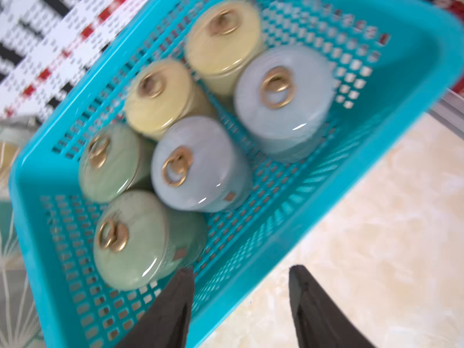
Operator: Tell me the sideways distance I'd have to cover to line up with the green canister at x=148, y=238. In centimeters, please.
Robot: 7.6 cm to the left, roughly.
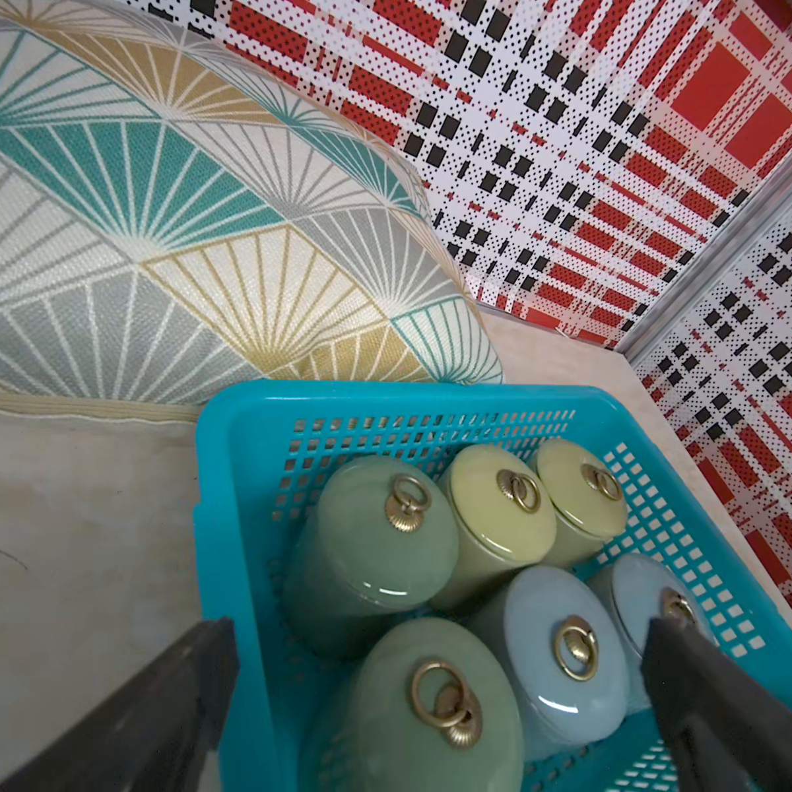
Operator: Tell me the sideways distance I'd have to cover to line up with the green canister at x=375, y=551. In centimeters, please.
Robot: 2.9 cm to the left, roughly.
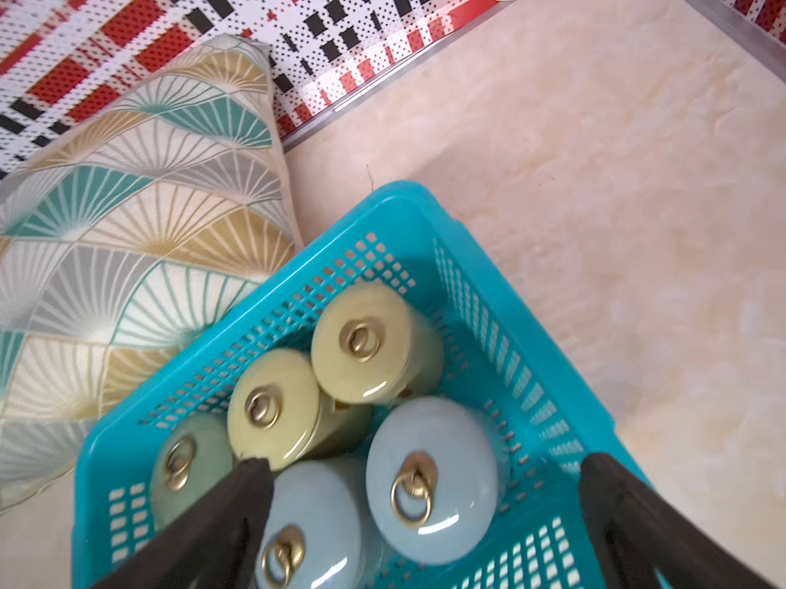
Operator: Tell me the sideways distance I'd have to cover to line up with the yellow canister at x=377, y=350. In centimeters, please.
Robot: 3.0 cm to the left, roughly.
